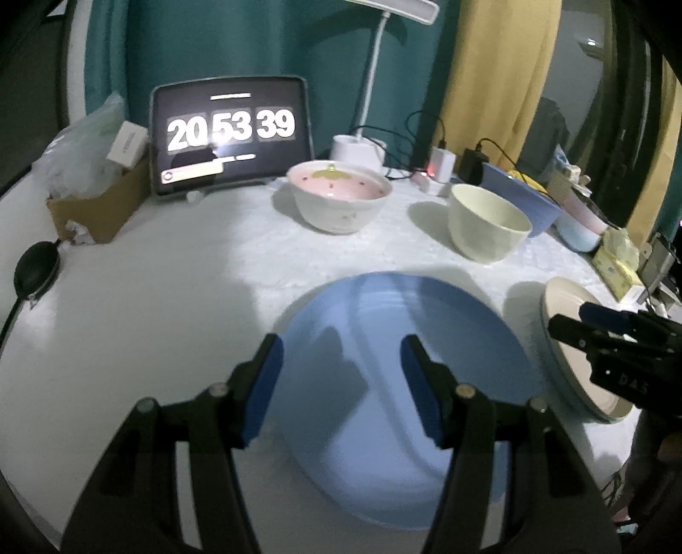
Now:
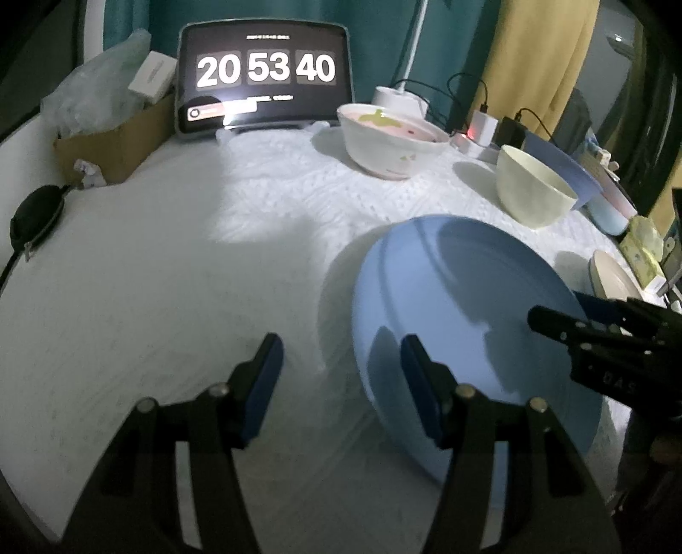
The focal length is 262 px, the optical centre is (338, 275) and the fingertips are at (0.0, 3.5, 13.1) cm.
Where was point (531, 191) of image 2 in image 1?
[479, 231]
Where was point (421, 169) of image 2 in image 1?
[370, 220]
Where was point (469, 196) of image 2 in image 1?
[418, 240]
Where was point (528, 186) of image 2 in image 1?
[475, 227]
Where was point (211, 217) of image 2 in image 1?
[181, 280]
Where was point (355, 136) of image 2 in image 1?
[301, 199]
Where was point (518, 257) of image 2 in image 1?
[454, 302]
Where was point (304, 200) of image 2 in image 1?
[256, 264]
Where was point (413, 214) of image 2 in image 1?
[353, 269]
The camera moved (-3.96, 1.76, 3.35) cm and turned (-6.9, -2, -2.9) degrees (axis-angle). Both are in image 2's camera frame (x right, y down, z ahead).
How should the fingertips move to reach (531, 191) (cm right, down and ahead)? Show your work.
Same point in image 1: (479, 231)
Lens distortion: too large to triangulate
Estimated depth ≈ 21.3 cm
Right of the camera ≈ 20.5 cm
Down from the camera ≈ -8.9 cm
From the fingertips = (right, down, depth) − fingertips = (20.5, -8.9, 21.3) − (0.0, 3.5, 13.1) = (20.5, -12.4, 8.2) cm
Between the fingers? no
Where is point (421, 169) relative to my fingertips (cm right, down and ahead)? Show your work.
Same point in image 1: (370, 220)
Lens distortion: too large to triangulate
Estimated depth ≈ 23.8 cm
Right of the camera ≈ 8.2 cm
Down from the camera ≈ -10.5 cm
From the fingertips = (right, down, depth) − fingertips = (8.2, -10.5, 23.8) − (0.0, 3.5, 13.1) = (8.2, -14.0, 10.7) cm
Between the fingers? no
